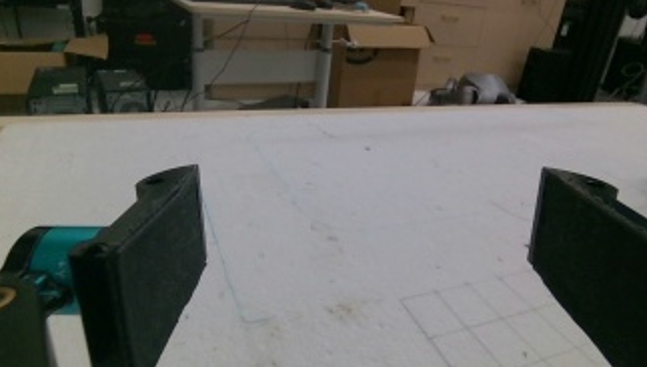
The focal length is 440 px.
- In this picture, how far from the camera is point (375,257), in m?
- The depth is 0.230 meters.
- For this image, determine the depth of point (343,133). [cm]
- 40.1 centimeters, roughly.
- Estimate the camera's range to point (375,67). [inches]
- That's 98.3 inches.
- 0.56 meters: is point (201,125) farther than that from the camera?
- nope
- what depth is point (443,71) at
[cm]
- It's roughly 291.7 centimeters from the lens.
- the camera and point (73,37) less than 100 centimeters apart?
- nope
